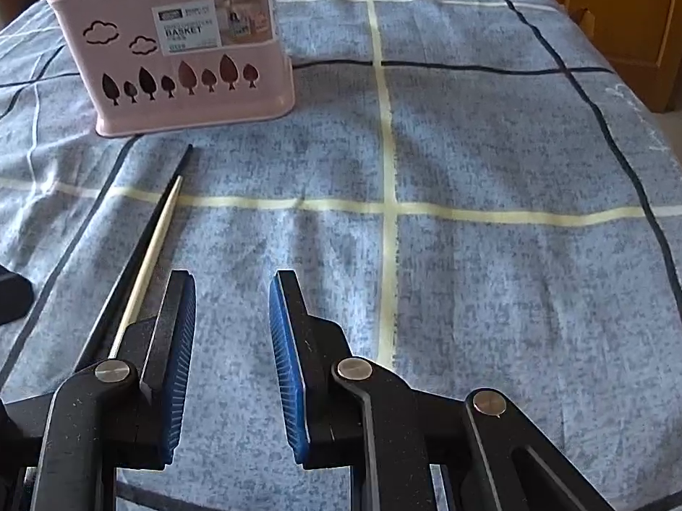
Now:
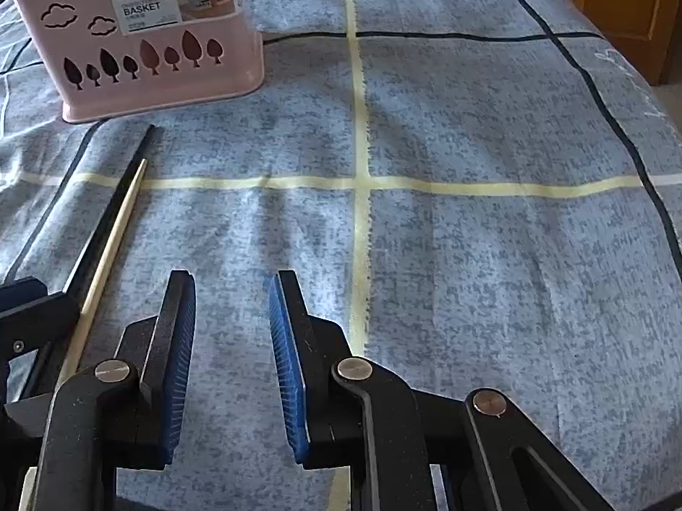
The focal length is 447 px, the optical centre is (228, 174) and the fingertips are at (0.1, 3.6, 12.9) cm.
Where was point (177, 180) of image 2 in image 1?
[215, 198]
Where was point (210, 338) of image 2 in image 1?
[250, 348]
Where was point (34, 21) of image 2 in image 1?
[75, 36]
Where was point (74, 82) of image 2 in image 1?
[110, 98]
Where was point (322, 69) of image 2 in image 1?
[350, 96]
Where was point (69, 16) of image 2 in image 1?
[110, 33]
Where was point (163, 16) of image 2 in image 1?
[204, 39]
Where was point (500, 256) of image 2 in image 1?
[514, 278]
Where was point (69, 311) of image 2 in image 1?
[111, 320]
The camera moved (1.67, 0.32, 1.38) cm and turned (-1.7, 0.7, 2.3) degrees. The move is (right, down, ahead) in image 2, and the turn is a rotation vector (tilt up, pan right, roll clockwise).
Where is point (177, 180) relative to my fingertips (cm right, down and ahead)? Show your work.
In image 1: (215, 198)
Lens distortion: small
Corrected for the turn = (215, 198) rotated by (1.7, -0.7, -2.3) degrees = (210, 185)
Disparity in x = 210 − 177 = 33 px
Pixels from centre = 210 − 228 = -18 px
Depth = (focal length × move right − pixels from centre × move ahead) / disparity = (447 × 1.67 − (-18) × 1.38) / 33 = (746.49 − (-24.84)) / 33 = 771.33 / 33 = 23.4 cm
Right of the camera = (x − centre x) × depth / focal length = (177 − 228) × 23.4 / 447 = -2.7 cm
Down from the camera = (y − centre y) × depth / focal length = (180 − 174) × 23.4 / 447 = 0.3 cm
From the fingertips = (right, down, depth) − fingertips = (-2.7, 0.3, 23.4) − (0.1, 3.6, 12.9) = (-2.8, -3.3, 10.5) cm
Between the fingers? no
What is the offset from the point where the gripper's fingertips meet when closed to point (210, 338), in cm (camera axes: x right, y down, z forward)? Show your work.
In image 1: (250, 348)
Lens distortion: small
Corrected for the turn = (250, 348) rotated by (1.7, -0.7, -2.3) degrees = (251, 332)
Disparity in x = 251 − 210 = 41 px
Pixels from centre = 251 − 228 = 23 px
Depth = (focal length × move right − pixels from centre × move ahead) / disparity = (447 × 1.67 − 23 × 1.38) / 41 = (746.49 − 31.74) / 41 = 714.75 / 41 = 17.4 cm
Right of the camera ≈ -0.8 cm
Down from the camera ≈ 6.7 cm
From the fingertips = (right, down, depth) − fingertips = (-0.8, 6.7, 17.4) − (0.1, 3.6, 12.9) = (-0.9, 3.1, 4.5) cm
Between the fingers? no
